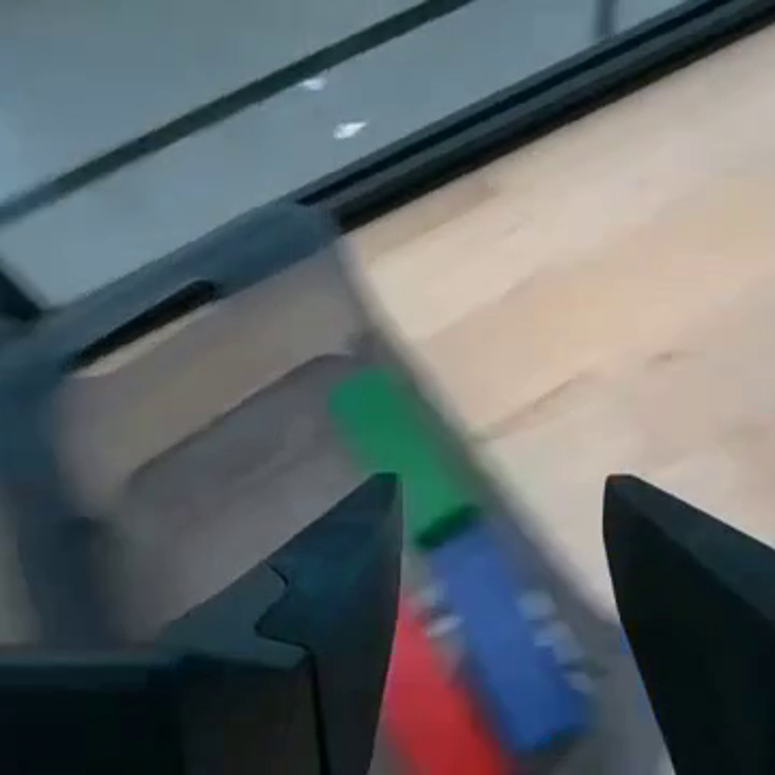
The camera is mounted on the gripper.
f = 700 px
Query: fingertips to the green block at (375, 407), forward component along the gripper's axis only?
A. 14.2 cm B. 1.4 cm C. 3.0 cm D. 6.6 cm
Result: A. 14.2 cm
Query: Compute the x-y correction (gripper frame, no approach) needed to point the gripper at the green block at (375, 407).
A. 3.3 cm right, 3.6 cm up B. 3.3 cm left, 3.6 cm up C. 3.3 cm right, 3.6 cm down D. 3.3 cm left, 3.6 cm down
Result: D. 3.3 cm left, 3.6 cm down
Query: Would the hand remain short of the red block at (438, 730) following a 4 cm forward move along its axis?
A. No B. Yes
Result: B. Yes
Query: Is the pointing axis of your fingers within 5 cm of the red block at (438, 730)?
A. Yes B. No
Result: B. No
